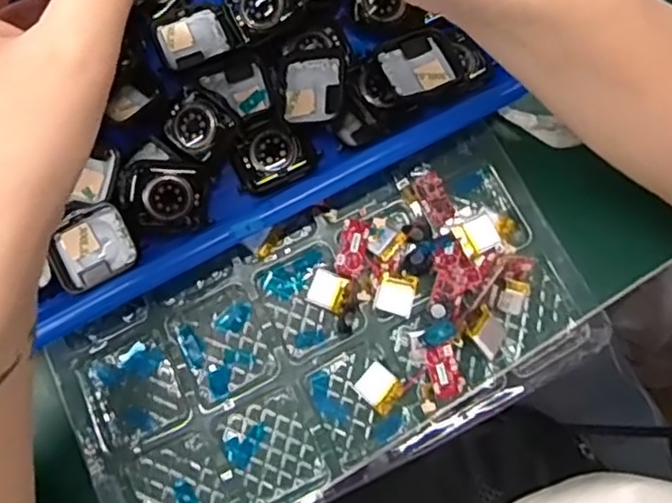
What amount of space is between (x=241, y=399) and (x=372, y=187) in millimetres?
130

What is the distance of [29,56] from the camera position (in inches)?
5.97

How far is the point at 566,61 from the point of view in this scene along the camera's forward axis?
250 millimetres

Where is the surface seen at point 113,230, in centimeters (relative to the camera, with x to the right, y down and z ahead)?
(-11.1, -1.1, 32.2)

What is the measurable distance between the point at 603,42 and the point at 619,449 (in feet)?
1.387

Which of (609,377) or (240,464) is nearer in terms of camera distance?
(240,464)

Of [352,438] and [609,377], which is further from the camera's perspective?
[609,377]

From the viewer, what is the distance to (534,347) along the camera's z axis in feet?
1.188

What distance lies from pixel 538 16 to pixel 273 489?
0.827 ft

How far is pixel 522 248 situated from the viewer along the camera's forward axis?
362mm

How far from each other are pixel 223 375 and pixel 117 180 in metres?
0.114

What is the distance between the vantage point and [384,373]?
1.151 feet

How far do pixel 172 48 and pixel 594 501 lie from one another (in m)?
0.315

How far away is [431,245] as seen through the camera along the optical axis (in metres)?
0.362

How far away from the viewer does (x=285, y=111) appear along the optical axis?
1.130ft

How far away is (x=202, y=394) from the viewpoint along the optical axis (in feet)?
1.136

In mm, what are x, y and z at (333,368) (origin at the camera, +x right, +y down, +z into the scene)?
(-3, 57, 353)

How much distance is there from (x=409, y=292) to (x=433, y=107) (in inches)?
3.84

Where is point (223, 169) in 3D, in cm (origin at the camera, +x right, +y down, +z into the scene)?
(-6.1, -4.5, 35.1)

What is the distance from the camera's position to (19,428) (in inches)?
9.61

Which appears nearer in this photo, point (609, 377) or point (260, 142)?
point (260, 142)
